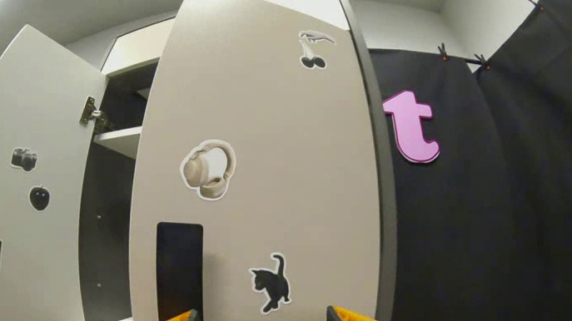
Operator: What's the depth of the spot at (259, 71) in this frame (mm)?
Robot: Around 283 mm
Operator: How far back from the lens is the spot at (115, 266) (mm)?
Robot: Around 456 mm
Operator: Less than 200 mm between the lens and the spot at (100, 180)? Return a boolean.
Robot: False
Operator: Need the camera-distance difference: the spot at (365, 31) minus the spot at (98, 211). [mm]
Robot: Around 1196 mm
Operator: From the camera, how far is the spot at (66, 132) (mm)?
Robot: Around 356 mm
Operator: Estimate the distance between the camera and the spot at (298, 22). [mm]
Robot: Around 339 mm
